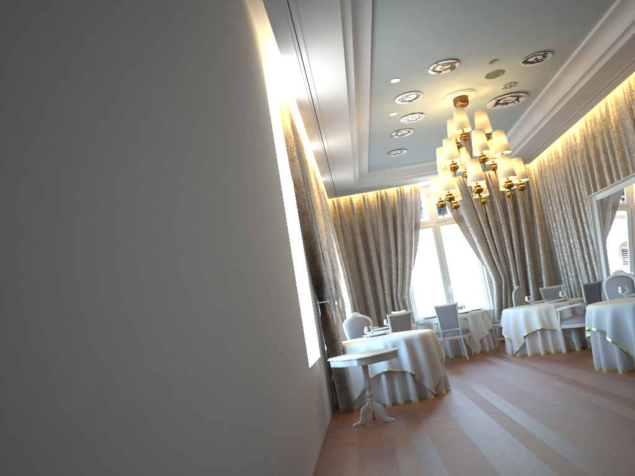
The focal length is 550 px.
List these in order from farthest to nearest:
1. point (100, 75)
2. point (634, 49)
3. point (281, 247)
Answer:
point (634, 49) > point (281, 247) > point (100, 75)

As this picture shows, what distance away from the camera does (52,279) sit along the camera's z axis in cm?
117

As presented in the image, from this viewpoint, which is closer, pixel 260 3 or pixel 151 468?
pixel 151 468

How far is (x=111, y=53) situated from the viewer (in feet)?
5.62

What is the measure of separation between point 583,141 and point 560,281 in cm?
388

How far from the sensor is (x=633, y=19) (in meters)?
6.55

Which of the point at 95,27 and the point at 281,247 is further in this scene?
the point at 281,247

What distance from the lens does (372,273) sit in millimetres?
13467

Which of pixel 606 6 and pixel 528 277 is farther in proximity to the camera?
pixel 528 277

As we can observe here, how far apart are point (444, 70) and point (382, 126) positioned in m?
2.09

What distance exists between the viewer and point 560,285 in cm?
1159

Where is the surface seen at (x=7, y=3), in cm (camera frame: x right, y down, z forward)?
(-66, -50, 118)

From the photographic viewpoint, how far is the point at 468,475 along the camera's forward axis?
3.86m

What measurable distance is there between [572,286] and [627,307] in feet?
18.8

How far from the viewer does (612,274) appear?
837 centimetres

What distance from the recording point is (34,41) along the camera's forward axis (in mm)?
1261

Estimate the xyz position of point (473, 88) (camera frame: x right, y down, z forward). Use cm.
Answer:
(241, -230, 849)

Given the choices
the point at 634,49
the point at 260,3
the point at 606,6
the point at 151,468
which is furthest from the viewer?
the point at 634,49

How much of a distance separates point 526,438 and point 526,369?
3.86 metres

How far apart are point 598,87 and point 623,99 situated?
0.73 metres

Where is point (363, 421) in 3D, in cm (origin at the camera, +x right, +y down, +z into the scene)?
(51, 205, 613)

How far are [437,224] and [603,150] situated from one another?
467cm

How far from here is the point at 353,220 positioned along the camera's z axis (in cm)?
1349
